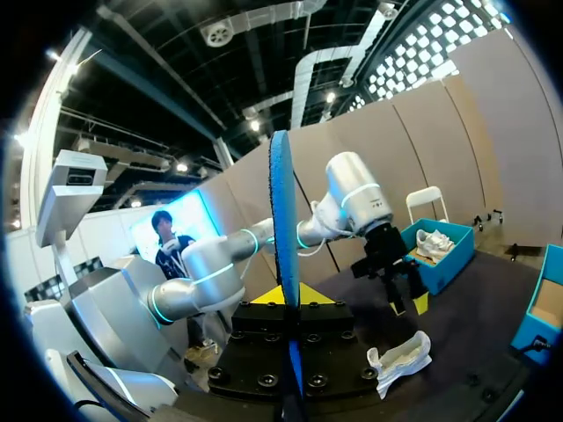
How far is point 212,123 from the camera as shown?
15.127 feet

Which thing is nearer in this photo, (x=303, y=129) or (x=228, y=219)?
(x=303, y=129)

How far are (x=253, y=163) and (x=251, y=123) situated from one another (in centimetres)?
408.5

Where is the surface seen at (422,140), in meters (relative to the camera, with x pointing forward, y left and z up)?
(1.601, -1.459, 0.862)

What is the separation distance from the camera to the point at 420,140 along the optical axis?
161.6 cm

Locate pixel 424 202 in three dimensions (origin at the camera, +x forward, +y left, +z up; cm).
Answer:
(167.4, -143.6, 14.9)

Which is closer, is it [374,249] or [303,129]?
[374,249]

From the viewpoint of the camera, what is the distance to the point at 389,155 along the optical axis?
1803 millimetres

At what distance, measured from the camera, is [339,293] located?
2.883 feet

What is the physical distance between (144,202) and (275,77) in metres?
5.341

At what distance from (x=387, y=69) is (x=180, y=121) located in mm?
5747

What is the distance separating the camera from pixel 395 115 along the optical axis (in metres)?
1.653

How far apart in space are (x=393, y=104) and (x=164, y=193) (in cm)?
608.9

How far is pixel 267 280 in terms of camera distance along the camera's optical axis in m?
2.220

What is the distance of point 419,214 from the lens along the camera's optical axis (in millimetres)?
1856

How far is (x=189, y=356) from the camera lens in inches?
67.40

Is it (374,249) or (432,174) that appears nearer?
(374,249)
